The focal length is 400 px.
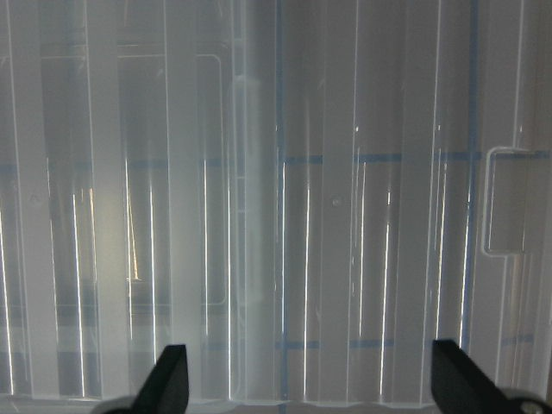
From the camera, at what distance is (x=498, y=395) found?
111 mm

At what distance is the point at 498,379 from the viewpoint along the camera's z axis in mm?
531

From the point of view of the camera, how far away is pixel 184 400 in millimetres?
142

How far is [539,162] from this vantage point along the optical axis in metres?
0.495
